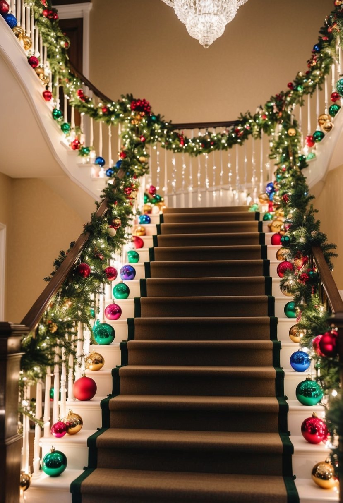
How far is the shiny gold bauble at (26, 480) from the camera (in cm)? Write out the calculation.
Edges: (25, 471), (23, 491)
Actual size ≈ 10.9 cm
Size in the image = √((25 − 23)² + (491 − 471)²) = 20 px
Focal length ≈ 490 px
Depth = focal length × actual size ÷ size in the image = 490 × 10.9 ÷ 20 = 267.1 cm
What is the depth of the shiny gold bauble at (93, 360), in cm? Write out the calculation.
Edges: (94, 350), (94, 371)
Actual size ≈ 15.0 cm
Size in the image = 371 − 350 = 21 px
Depth = focal length × actual size ÷ size in the image = 490 × 15.0 ÷ 21 = 350.0 cm
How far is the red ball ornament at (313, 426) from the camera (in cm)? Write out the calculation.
Edges: (305, 418), (323, 441)
Actual size ≈ 17.5 cm
Size in the image = √((323 − 305)² + (441 − 418)²) = 29 px
Depth = focal length × actual size ÷ size in the image = 490 × 17.5 ÷ 29 = 295.7 cm
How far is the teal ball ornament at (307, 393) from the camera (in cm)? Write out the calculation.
Edges: (309, 377), (309, 406)
Actual size ≈ 18.4 cm
Size in the image = 406 − 377 = 29 px
Depth = focal length × actual size ÷ size in the image = 490 × 18.4 ÷ 29 = 310.9 cm
